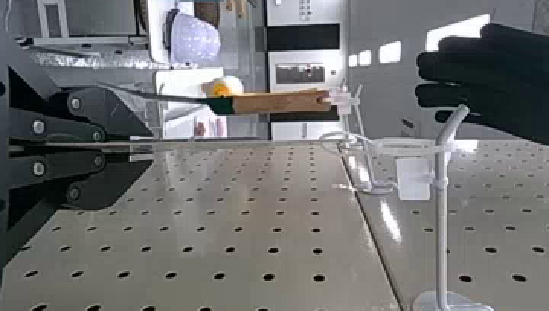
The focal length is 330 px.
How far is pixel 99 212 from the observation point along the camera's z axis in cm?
29.3

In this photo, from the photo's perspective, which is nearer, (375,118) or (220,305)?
(220,305)

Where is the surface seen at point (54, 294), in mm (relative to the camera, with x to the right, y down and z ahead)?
(-121, 77, 187)

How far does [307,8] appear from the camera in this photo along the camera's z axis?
6135 mm

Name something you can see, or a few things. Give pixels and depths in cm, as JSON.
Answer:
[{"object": "white hook", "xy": [441, 232], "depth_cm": 13.9}, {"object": "black glove", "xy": [514, 80], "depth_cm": 25.5}]

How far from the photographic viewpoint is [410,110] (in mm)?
4055

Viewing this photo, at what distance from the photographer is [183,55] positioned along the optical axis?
1653 millimetres

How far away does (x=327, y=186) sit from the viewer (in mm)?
333

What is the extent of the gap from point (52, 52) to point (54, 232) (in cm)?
198.2

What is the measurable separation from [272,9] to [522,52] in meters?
6.778

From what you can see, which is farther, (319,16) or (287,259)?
(319,16)

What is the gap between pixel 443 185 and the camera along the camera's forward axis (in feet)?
0.433

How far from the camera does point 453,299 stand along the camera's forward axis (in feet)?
0.531

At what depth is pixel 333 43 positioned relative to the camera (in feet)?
20.728

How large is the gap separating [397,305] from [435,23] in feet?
11.456

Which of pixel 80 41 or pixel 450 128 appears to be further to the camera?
pixel 80 41

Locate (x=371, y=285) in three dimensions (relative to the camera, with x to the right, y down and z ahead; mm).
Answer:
(53, 71, 181)

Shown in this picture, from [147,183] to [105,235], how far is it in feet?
0.391
